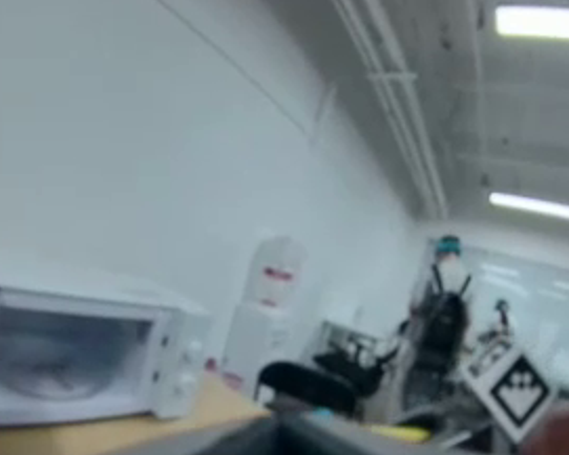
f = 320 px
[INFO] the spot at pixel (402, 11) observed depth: 8.0 feet
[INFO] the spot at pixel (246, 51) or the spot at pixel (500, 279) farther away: the spot at pixel (500, 279)
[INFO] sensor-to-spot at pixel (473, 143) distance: 13.4 feet
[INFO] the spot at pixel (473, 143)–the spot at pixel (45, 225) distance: 15.8 feet
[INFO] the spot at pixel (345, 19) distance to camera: 6.2 feet
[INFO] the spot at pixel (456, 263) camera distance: 6.9 feet
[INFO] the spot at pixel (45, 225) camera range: 3.3 feet
